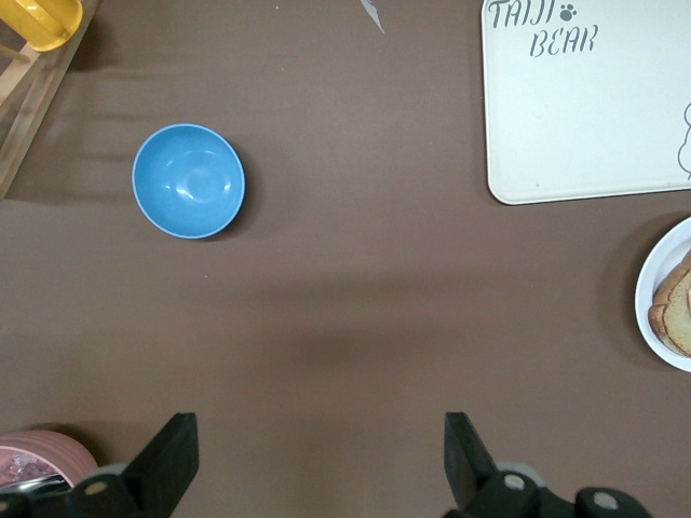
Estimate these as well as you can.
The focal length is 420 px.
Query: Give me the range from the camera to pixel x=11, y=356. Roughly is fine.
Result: ~58 centimetres
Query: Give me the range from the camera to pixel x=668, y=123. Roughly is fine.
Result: ~52 centimetres
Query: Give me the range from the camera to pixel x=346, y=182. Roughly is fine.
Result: ~54 centimetres
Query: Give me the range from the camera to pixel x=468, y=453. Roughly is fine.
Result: ~12 centimetres
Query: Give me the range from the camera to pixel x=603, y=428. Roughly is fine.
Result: ~59 centimetres
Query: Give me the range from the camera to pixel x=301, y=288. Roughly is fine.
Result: ~56 centimetres
